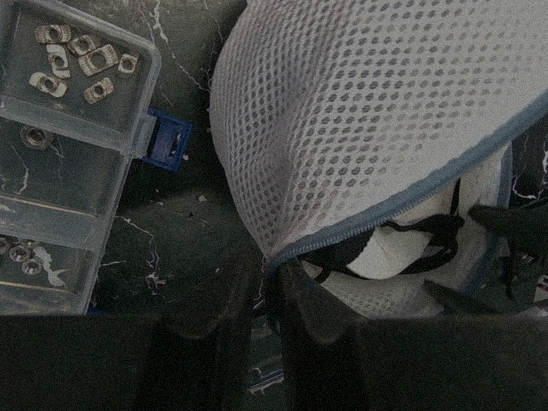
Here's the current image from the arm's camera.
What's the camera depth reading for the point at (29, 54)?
That's 173mm.
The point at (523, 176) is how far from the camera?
335mm from the camera.
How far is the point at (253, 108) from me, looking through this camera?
144mm from the camera.
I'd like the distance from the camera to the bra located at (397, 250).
About 190mm from the camera.
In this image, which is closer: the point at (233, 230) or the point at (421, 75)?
the point at (421, 75)
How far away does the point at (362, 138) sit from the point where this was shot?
Around 113mm.
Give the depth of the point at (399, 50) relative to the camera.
114mm.
